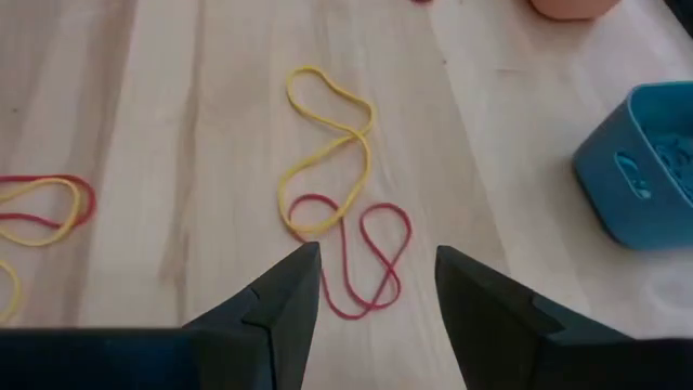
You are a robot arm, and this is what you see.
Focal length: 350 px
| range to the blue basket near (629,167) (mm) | 214 |
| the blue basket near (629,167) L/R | right |
